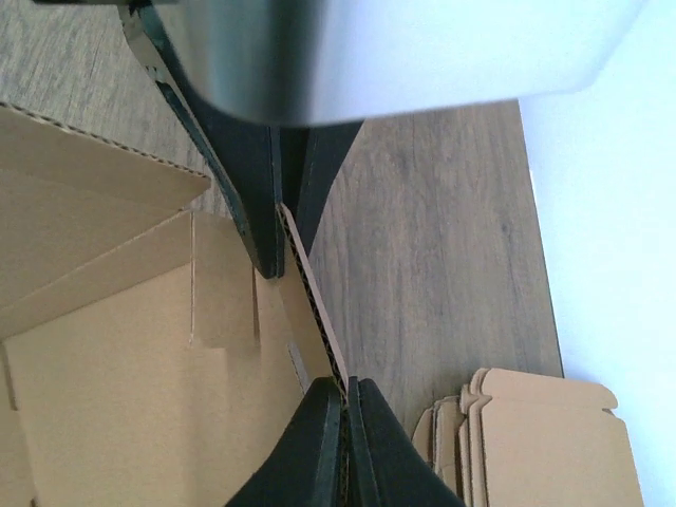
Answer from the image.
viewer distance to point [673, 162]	0.516 metres
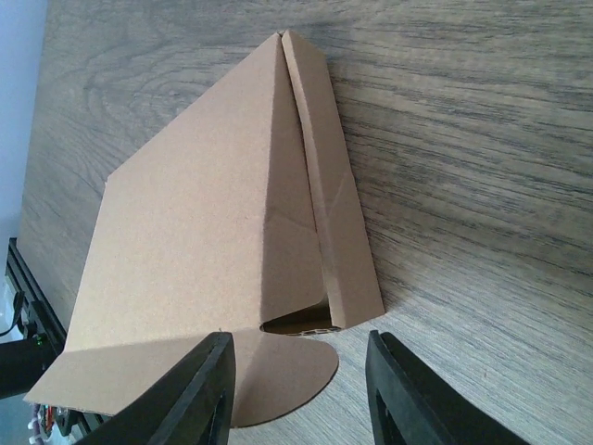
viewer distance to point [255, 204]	0.132 metres
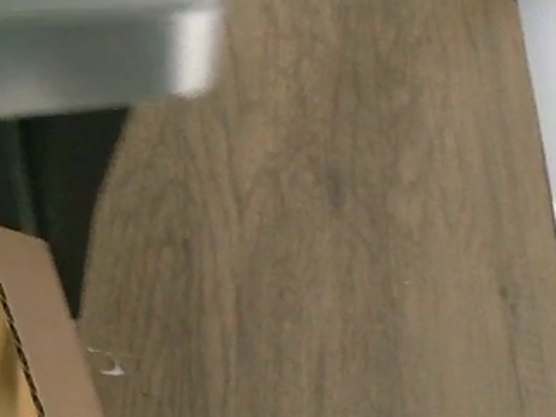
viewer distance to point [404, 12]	0.660 metres
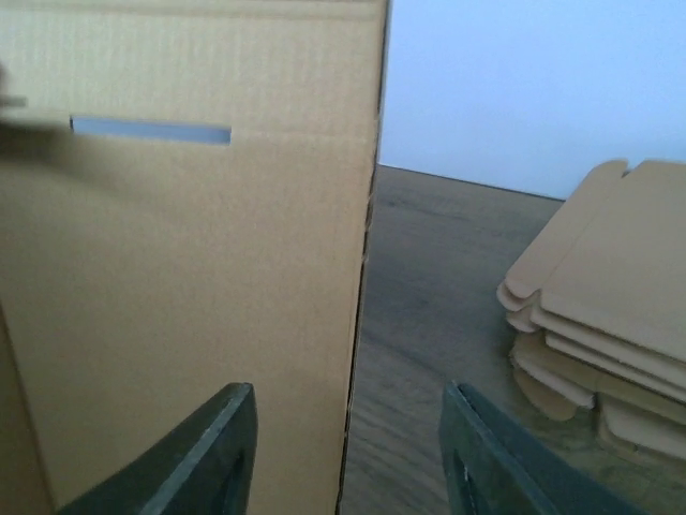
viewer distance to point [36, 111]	0.125 metres
